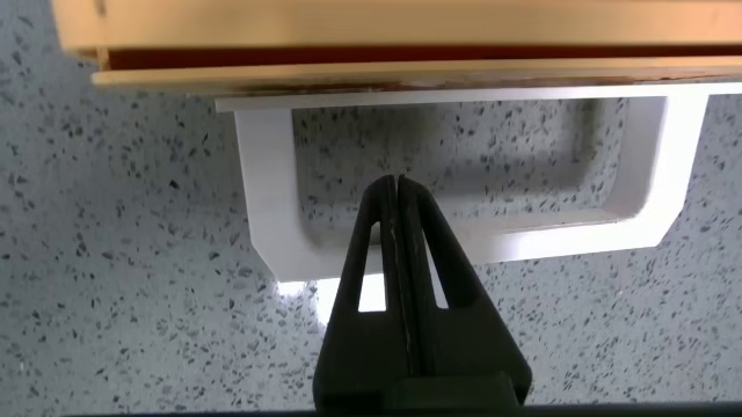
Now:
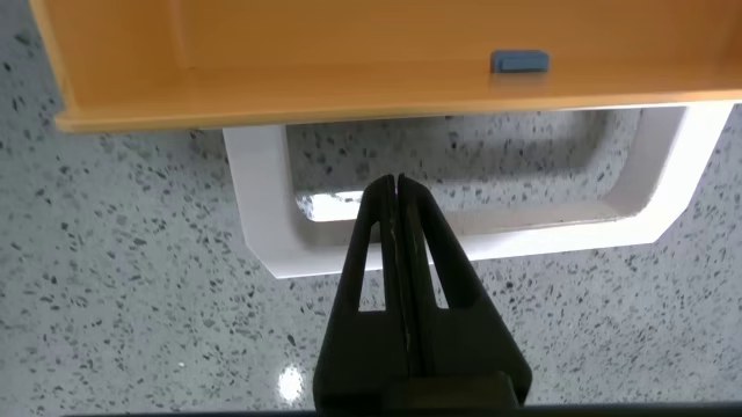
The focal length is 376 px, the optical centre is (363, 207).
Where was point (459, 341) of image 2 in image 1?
on the gripper
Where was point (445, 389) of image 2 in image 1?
on the gripper
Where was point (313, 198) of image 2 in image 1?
hidden
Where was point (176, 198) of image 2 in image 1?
[216, 368]
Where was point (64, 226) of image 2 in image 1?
[116, 398]
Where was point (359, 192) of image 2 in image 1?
hidden
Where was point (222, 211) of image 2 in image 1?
[254, 376]
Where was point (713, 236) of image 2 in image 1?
[702, 365]
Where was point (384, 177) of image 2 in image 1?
on the gripper
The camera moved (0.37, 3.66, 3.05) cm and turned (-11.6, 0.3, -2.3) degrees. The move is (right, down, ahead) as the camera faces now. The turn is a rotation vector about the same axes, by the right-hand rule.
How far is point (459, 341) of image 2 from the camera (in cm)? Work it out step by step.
Match in image 1: it moves with the camera, so can't triangulate
Depth by eye: about 6.8 cm
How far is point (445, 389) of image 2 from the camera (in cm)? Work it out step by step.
Match in image 1: it moves with the camera, so can't triangulate
Depth by eye: about 5.8 cm
